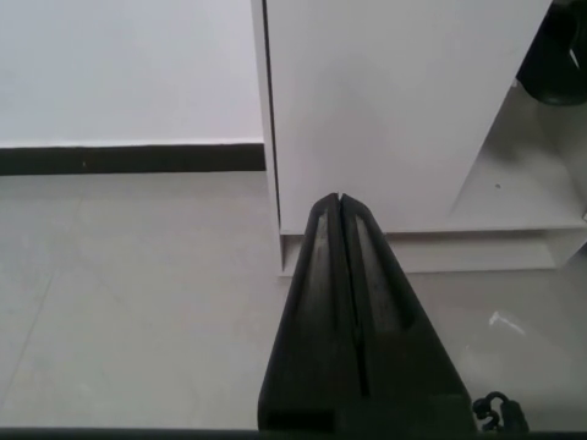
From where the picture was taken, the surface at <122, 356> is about 530mm away.
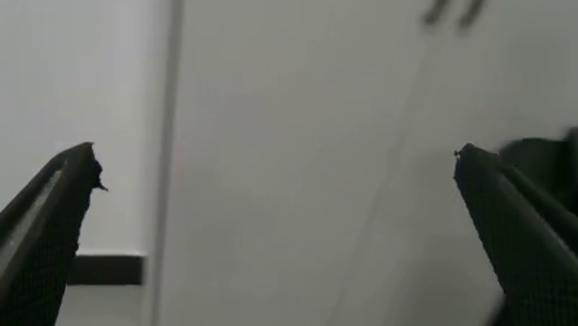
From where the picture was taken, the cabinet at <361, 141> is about 441mm away.
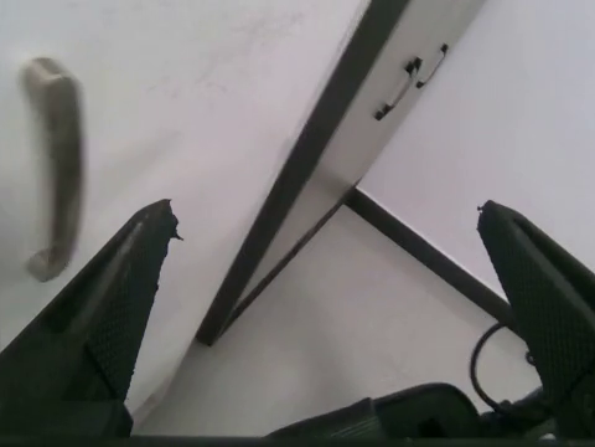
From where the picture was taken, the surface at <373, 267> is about 1276mm away.
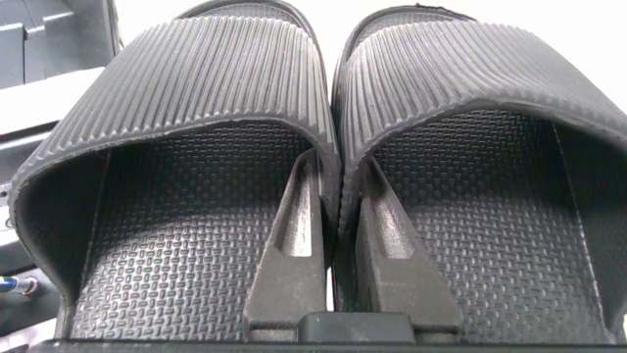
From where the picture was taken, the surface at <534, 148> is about 128mm away.
